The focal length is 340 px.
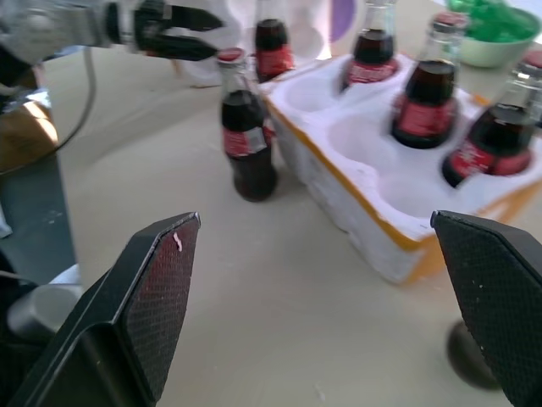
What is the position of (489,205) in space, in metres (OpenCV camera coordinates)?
(0.175, 0.002, 0.260)

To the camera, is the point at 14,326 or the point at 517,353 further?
the point at 14,326

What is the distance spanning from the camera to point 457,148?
28.4 centimetres

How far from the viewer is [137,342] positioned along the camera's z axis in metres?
0.060

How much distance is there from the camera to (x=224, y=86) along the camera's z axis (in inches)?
12.22

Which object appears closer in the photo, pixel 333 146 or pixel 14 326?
pixel 333 146

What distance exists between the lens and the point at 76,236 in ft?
1.375

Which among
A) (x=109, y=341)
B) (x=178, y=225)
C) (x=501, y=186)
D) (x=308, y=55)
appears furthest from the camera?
(x=308, y=55)

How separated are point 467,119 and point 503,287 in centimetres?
29.4

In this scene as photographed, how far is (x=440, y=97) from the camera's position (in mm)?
290

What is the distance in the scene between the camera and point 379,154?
33.7cm

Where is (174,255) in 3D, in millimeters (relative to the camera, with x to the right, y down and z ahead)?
(-22, 12, 79)

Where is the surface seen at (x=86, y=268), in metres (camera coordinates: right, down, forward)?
(-0.210, 0.076, 0.388)

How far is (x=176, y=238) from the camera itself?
0.080 m

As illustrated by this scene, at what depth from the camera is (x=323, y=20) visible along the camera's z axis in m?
0.528

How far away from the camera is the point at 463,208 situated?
0.884 ft

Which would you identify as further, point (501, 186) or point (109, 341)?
point (501, 186)

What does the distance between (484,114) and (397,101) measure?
0.263 ft

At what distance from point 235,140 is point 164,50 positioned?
0.507 feet

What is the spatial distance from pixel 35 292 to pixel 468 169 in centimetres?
60.7

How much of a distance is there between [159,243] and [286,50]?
42.4 centimetres

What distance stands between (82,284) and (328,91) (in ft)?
1.180

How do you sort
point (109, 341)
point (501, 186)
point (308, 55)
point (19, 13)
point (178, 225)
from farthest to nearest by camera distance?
point (308, 55) > point (19, 13) > point (501, 186) > point (178, 225) > point (109, 341)
